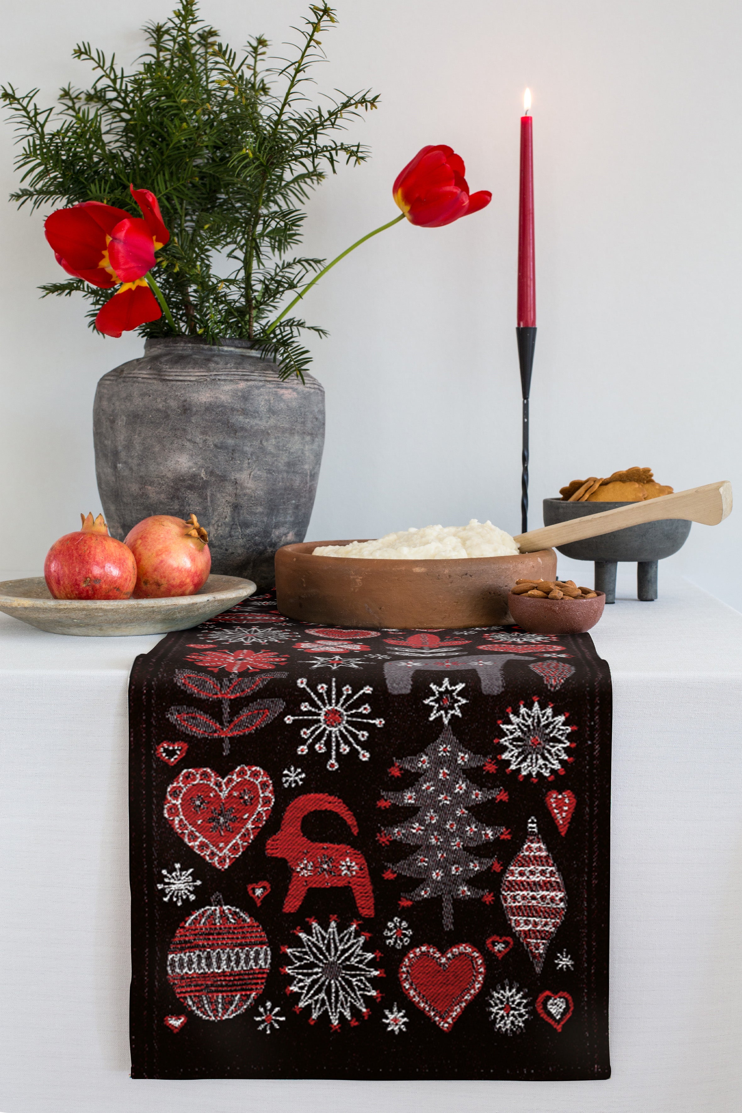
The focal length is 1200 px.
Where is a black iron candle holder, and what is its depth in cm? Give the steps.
Location: (526, 372)
Edges: (524, 532), (526, 325)
Size in pixels = √((526 − 524)² + (532 − 325)²) = 207 px
Physical size ≈ 20.0 cm
Depth = focal length × physical size ÷ size in pixels = 1200 × 20.0 ÷ 207 = 115.9 cm
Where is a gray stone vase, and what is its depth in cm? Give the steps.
Location: (211, 448)
Edges: (105, 376), (309, 514)
Size in pixels = √((309 − 105)² + (514 − 376)²) = 246 px
Physical size ≈ 22.4 cm
Depth = focal length × physical size ÷ size in pixels = 1200 × 22.4 ÷ 246 = 109.3 cm
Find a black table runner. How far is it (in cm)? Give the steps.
Location: (369, 853)
Edges: (133, 826), (606, 883)
Size in pixels = √((606 − 133)² + (883 − 826)²) = 476 px
Physical size ≈ 31.0 cm
Depth = focal length × physical size ÷ size in pixels = 1200 × 31.0 ÷ 476 = 78.2 cm
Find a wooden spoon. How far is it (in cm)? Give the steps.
Location: (635, 513)
Edges: (515, 540), (731, 495)
Size in pixels = √((731 − 515)² + (540 − 495)²) = 221 px
Physical size ≈ 17.9 cm
Depth = focal length × physical size ÷ size in pixels = 1200 × 17.9 ÷ 221 = 97.2 cm
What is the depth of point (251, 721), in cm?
78.7
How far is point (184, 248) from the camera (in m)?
1.102
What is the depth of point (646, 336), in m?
1.296
